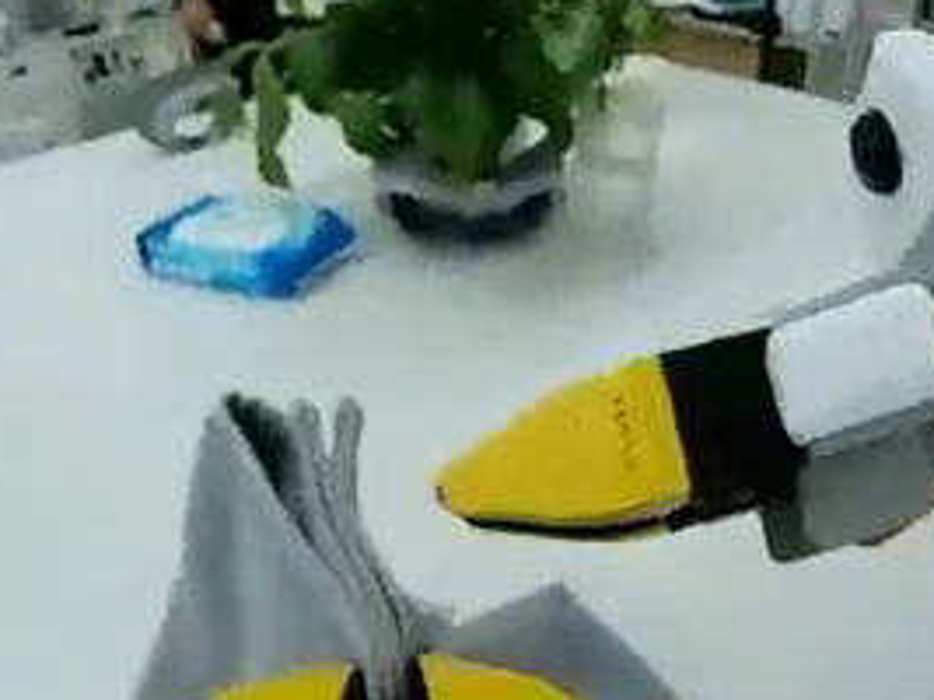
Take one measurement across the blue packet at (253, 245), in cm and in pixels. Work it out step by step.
Physical size ≈ 18.9 cm
Edges: (138, 245), (358, 245)
Apparent size = 358 − 138 = 220 px
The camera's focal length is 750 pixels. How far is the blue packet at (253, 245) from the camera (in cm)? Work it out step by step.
Depth = focal length × physical size / apparent size = 750 × 18.9 / 220 = 64.4 cm
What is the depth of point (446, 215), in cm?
63.7
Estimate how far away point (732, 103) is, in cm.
122.4
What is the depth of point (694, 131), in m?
1.013
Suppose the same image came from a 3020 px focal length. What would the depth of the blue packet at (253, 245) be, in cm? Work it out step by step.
Depth = focal length × physical size / apparent size = 3020 × 18.9 / 220 = 259.4 cm
